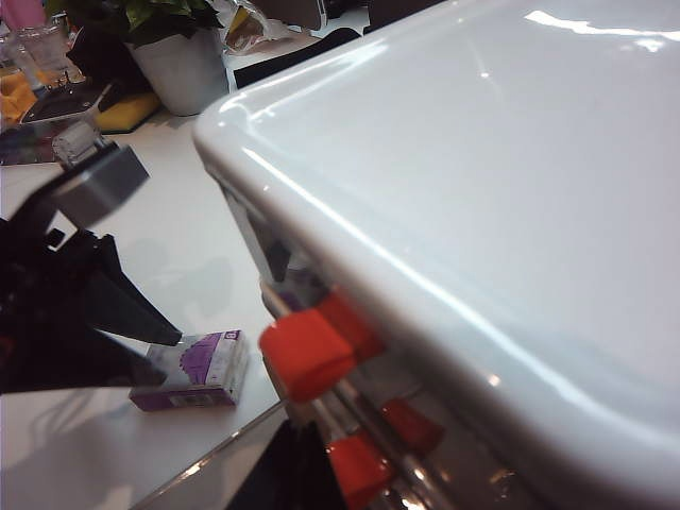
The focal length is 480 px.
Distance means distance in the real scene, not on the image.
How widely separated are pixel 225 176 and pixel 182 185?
595 mm

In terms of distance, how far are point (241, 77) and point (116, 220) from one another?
416mm

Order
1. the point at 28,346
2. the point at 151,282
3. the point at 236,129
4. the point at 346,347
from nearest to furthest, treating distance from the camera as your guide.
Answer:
the point at 346,347 < the point at 236,129 < the point at 28,346 < the point at 151,282

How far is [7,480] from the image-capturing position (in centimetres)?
35.0

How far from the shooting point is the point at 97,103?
890 mm

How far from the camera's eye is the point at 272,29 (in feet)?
3.72

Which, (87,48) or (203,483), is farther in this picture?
(87,48)

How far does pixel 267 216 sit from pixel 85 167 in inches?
7.47

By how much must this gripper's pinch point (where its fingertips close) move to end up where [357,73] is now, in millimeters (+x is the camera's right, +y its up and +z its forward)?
(12, 83, 28)

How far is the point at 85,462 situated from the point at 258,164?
0.35 metres

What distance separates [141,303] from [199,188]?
1.131 feet

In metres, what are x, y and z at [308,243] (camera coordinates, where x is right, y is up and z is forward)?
(-0.007, 0.002, 0.086)

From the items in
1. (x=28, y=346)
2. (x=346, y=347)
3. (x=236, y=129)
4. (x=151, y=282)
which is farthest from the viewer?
(x=151, y=282)

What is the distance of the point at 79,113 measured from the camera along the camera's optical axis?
86.9cm

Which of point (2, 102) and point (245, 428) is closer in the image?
point (245, 428)

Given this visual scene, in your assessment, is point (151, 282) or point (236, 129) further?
point (151, 282)

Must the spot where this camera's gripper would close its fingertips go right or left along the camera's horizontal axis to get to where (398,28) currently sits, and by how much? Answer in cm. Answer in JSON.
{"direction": "right", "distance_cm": 2.4}

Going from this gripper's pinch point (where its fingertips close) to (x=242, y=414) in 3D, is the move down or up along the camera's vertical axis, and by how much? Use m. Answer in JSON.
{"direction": "down", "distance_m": 0.081}

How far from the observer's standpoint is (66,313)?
26.7cm

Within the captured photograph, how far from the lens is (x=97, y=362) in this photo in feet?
0.92

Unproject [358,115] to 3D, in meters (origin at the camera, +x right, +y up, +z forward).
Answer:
(0.003, 0.031, 0.110)

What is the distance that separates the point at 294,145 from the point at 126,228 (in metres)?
0.56

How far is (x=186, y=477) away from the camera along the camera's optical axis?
1.060 feet

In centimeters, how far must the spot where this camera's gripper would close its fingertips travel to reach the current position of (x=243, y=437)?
26.5

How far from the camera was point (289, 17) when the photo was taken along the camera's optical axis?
115.5 centimetres

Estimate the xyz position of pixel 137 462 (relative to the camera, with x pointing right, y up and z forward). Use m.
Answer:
(-0.146, -0.147, 0.340)

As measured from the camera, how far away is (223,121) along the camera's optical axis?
115mm
